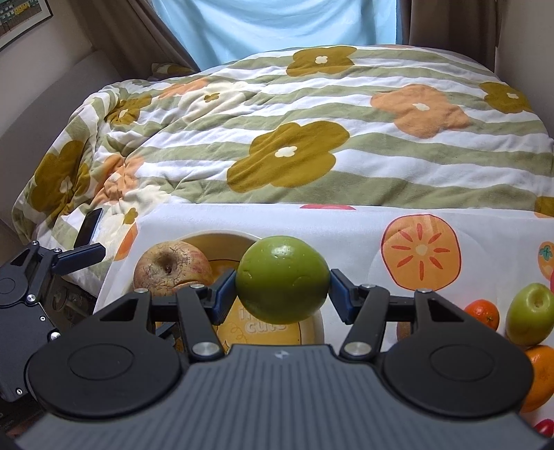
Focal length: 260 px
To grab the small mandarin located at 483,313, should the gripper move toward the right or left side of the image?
right
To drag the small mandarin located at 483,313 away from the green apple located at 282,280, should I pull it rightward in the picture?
yes
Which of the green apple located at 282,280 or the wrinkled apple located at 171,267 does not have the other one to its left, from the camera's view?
the wrinkled apple
